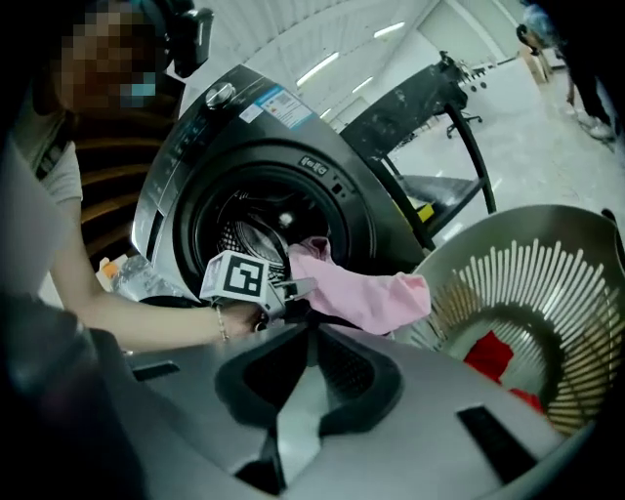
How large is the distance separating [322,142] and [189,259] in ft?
1.327

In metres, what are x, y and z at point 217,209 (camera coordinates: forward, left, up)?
(0.297, 0.225, 0.096)

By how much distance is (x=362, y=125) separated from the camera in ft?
1.141

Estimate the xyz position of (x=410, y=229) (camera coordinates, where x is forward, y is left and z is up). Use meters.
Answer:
(0.340, -0.249, 0.054)

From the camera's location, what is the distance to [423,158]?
8.306ft

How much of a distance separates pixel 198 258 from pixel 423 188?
1.091m

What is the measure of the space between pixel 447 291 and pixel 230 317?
1.182 feet

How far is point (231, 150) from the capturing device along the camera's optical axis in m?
0.233

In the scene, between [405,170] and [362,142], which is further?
[405,170]

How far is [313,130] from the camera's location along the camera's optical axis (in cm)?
23.7

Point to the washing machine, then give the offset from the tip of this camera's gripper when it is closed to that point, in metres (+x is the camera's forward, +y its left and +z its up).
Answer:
(332, 194), offset (0.187, -0.044, 0.170)

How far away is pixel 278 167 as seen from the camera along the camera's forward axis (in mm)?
263

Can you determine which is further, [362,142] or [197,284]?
[362,142]

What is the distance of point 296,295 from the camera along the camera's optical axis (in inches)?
10.20

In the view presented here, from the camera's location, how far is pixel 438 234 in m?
0.526

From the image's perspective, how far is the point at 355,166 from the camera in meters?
0.272

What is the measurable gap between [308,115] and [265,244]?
0.634 meters

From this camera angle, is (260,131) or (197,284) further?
(197,284)
